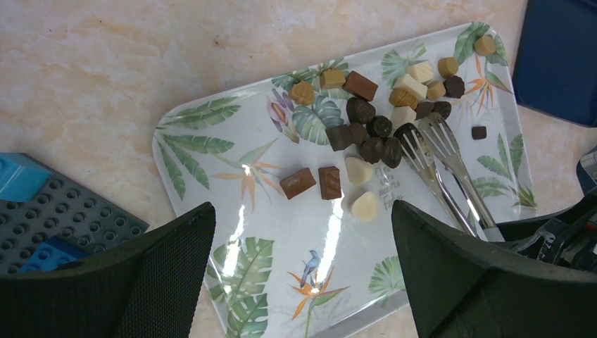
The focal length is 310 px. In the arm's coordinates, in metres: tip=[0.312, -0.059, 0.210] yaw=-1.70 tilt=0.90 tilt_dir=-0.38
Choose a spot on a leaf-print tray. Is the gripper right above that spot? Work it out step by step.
Leaf-print tray: at (211, 141)
Spot straight below the gripper: (252, 186)
Gap right in the image ~ -0.043 m
Gap up in the image ~ 0.048 m
Image right, in the arm's axes = (cos(yaw), sin(yaw)) = (cos(-1.70), sin(-1.70)) = (-0.129, -0.992)
Image up, in the arm's axes = (-sin(yaw), cos(yaw)) = (0.992, -0.129)
Move = gap right * image right + gap up * image up = -0.043 * (-0.129, -0.992) + 0.048 * (0.992, -0.129) = (0.053, 0.036) m
New position = tip + move = (0.312, -0.059) + (0.053, 0.036) = (0.365, -0.023) m
Distance to move = sqrt(0.053**2 + 0.036**2) = 0.064 m
Lined up (within 0.02 m)? 0.064 >= 0.02, so no
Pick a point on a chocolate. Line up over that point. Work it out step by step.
Chocolate: at (381, 127)
Spot straight below the gripper: (252, 186)
Gap right in the image ~ 0.143 m
Gap up in the image ~ 0.066 m
Image right, in the arm's axes = (cos(yaw), sin(yaw)) = (cos(-1.70), sin(-1.70)) = (-0.129, -0.992)
Image up, in the arm's axes = (-sin(yaw), cos(yaw)) = (0.992, -0.129)
Move = gap right * image right + gap up * image up = 0.143 * (-0.129, -0.992) + 0.066 * (0.992, -0.129) = (0.047, -0.150) m
New position = tip + move = (0.312, -0.059) + (0.047, -0.150) = (0.359, -0.209) m
Distance to move = sqrt(0.047**2 + (-0.150)**2) = 0.157 m
Lined up already (within 0.02 m)? 0.157 >= 0.02, so no
